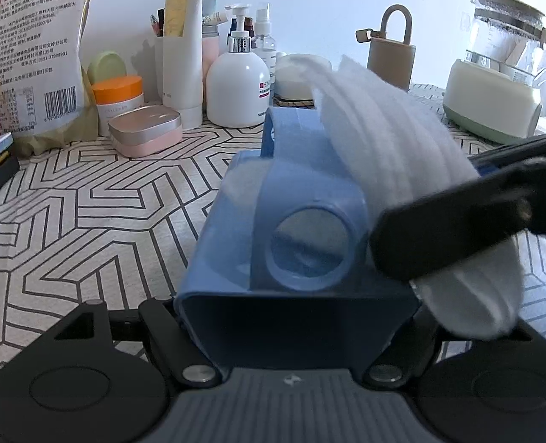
The additional distance from the camera to the spot at pixel (x=394, y=69), beyond the orange-lidded jar near (x=119, y=97), is 120 millimetres.
The distance from the camera to the white pump bottle near (x=238, y=86) minus the distance to the folded white cloth near (x=393, y=150) comes out to 245 millimetres.
The depth of the spot at pixel (x=414, y=10) exceeds that of the spot at pixel (x=172, y=150) by 233 millimetres.
The distance from the camera to the tall tube near (x=181, y=44) is 277 millimetres.
As far as I can tell, the spot at pixel (x=55, y=213) is 207 millimetres from the camera.
